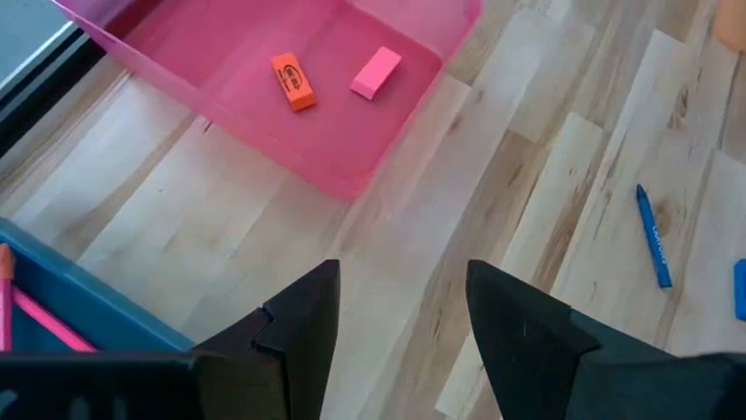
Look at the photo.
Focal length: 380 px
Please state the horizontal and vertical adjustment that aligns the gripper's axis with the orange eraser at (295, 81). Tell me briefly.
Approximately 7.8 cm to the left and 5.2 cm up.
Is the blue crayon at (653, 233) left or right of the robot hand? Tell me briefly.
right
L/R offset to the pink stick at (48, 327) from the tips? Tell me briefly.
For the pink stick at (48, 327): 22.4 cm to the left.
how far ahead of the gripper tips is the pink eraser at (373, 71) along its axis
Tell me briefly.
Approx. 25.0 cm.
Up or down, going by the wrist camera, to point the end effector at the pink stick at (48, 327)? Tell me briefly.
Down, toward the pink stick at (48, 327).
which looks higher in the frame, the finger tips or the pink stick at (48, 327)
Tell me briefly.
The finger tips are higher in the frame.
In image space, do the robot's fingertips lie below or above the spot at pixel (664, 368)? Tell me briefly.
In the camera image, the robot's fingertips are above the spot at pixel (664, 368).
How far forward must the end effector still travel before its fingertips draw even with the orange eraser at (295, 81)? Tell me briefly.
23.6 cm more.
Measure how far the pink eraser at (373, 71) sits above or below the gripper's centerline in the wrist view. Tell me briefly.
Roughly 5.9 cm up.
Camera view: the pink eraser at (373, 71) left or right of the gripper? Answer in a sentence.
I'd say left.
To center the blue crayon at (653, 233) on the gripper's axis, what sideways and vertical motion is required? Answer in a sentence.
To line the gripper up with the blue crayon at (653, 233) in its own frame, it should move 22.2 cm to the right and 6.8 cm down.
